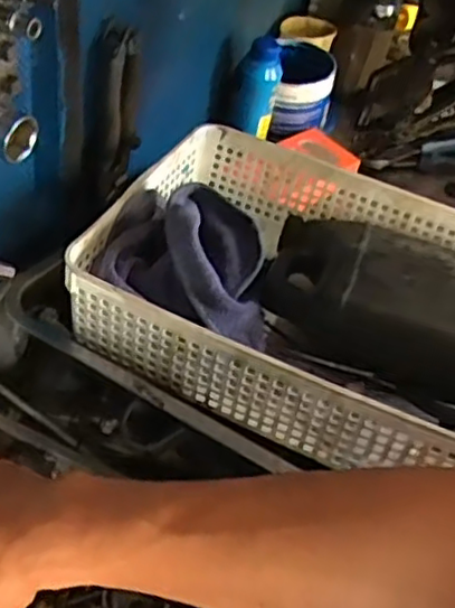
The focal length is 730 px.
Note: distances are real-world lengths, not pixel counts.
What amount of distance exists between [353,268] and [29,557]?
0.297m

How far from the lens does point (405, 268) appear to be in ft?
1.825

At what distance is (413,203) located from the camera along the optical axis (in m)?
0.625

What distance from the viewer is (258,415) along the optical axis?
1.643 feet

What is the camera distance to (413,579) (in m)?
0.350

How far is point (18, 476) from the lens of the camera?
1.459 feet

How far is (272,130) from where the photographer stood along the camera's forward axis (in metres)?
0.870

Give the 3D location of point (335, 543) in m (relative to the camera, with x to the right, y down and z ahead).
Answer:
(0.050, 0.110, 0.359)

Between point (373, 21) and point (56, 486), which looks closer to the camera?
point (56, 486)

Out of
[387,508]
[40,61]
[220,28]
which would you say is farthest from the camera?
[220,28]

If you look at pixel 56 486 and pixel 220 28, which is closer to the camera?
pixel 56 486

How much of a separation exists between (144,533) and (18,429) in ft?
0.613

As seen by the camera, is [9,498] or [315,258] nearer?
[9,498]

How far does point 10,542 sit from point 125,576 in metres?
0.063

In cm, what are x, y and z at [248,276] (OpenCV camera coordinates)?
(1.6, -2.2, 54.7)

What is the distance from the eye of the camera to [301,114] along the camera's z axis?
0.859m

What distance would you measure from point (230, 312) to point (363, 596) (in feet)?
0.679

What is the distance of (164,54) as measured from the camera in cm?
66.5

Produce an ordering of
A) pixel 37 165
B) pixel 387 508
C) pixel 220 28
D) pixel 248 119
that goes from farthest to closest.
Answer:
pixel 248 119 → pixel 220 28 → pixel 37 165 → pixel 387 508

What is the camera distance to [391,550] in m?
0.353

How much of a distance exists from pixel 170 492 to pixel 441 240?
348mm

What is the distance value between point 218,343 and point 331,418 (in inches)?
3.38

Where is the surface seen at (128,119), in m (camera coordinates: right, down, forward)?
(-0.088, -0.163, 0.628)
